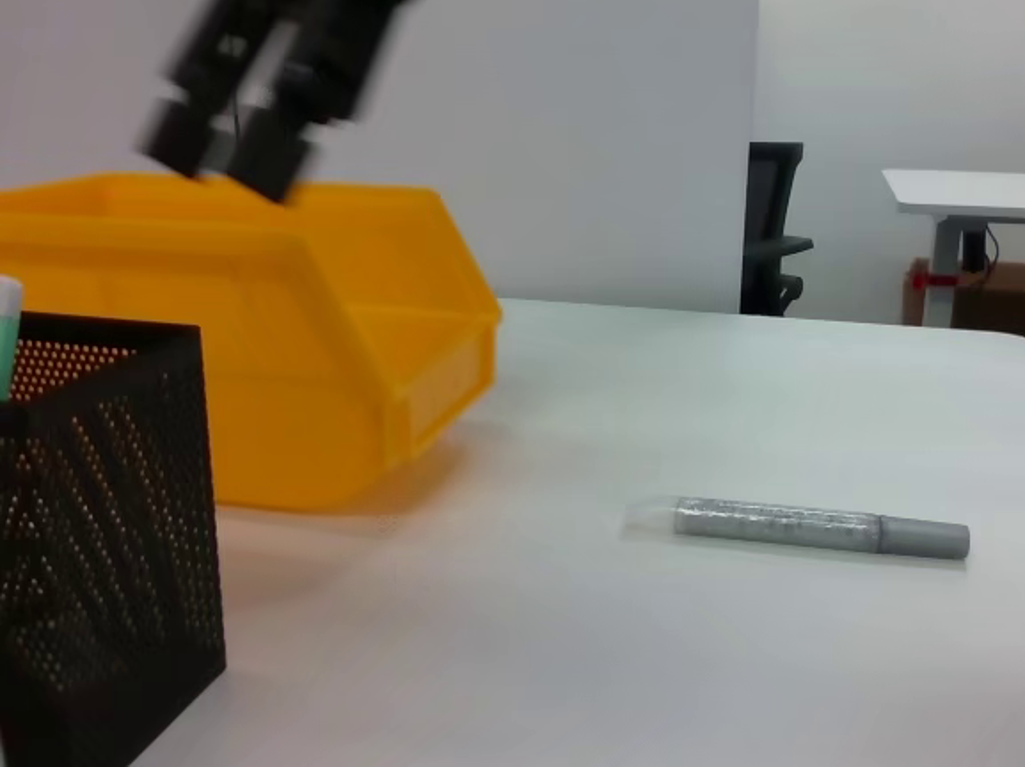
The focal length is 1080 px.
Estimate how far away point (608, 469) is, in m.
0.503
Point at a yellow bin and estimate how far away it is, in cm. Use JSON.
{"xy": [251, 332], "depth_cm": 42.1}
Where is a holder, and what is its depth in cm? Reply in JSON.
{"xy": [98, 521], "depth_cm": 27.0}
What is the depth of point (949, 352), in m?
0.698
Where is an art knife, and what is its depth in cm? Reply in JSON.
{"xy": [818, 528], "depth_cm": 42.5}
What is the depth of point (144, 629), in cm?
29.2
